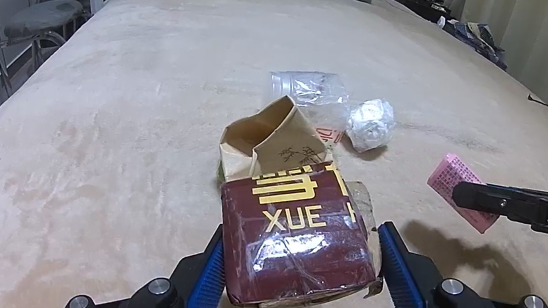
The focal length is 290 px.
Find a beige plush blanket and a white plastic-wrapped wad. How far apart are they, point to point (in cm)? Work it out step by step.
Beige plush blanket: at (88, 184), depth ~ 19.3 cm
White plastic-wrapped wad: at (371, 122), depth ~ 29.3 cm
Gap across the image ~ 25.4 cm
Depth gap = 29.3 - 19.3 = 10.0 cm
Straight-line distance = sqrt(gap across the image**2 + depth gap**2) = sqrt(25.4**2 + 10.0**2) = 27.3 cm
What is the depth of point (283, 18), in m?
0.652
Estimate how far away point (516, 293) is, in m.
0.217
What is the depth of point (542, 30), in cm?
113.9
